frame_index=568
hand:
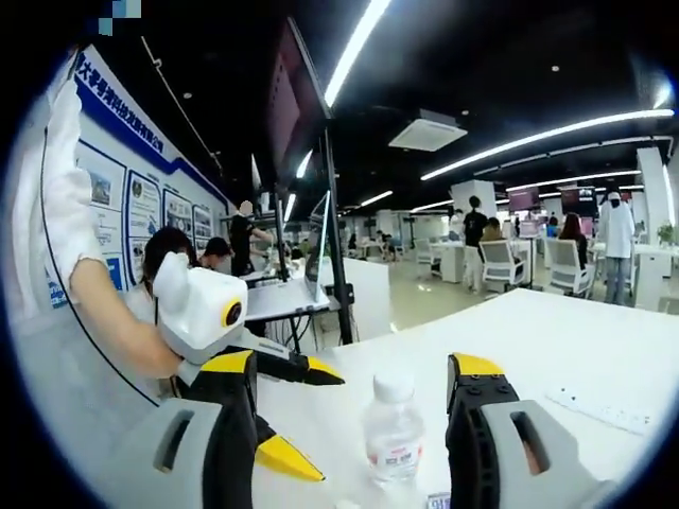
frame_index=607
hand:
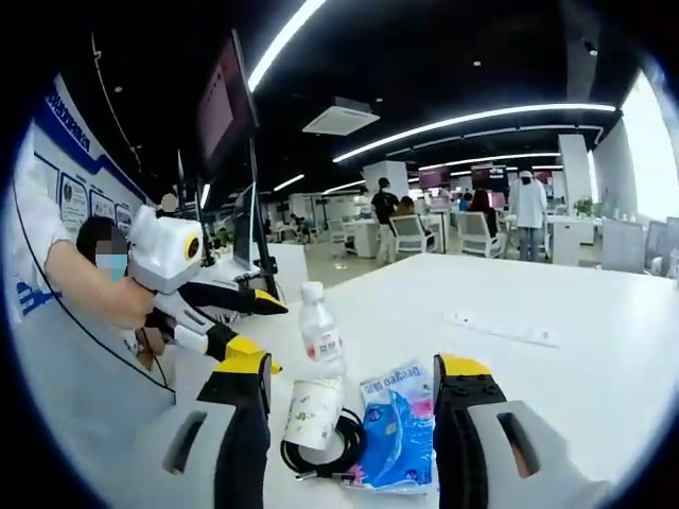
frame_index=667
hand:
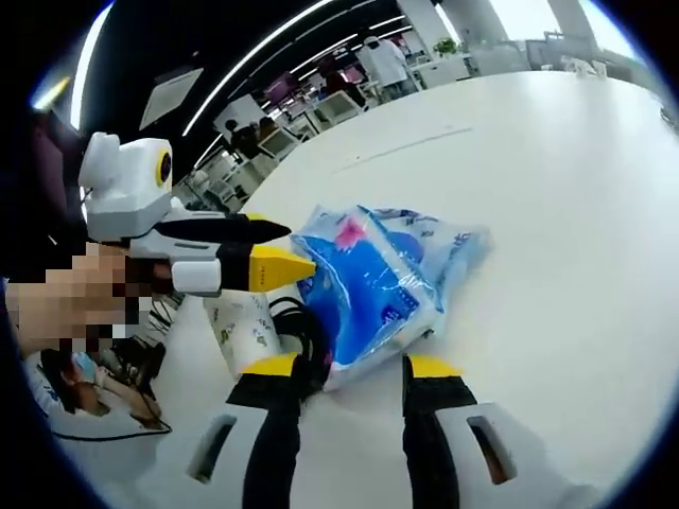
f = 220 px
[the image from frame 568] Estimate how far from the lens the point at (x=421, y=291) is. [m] Approx. 3.60 metres.
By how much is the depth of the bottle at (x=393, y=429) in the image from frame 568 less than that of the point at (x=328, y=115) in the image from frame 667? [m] 2.19 metres.
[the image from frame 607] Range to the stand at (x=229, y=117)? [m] Approx. 0.46 metres.
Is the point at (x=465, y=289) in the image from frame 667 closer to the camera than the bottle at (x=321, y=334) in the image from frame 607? Yes.
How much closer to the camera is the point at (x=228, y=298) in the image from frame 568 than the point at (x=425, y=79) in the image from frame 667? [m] 1.85 metres.
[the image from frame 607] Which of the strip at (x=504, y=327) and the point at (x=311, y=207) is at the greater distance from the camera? The point at (x=311, y=207).
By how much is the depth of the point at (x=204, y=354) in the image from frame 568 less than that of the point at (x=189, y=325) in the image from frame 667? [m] 0.25 metres.
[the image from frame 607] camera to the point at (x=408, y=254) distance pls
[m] Approx. 3.15 metres.
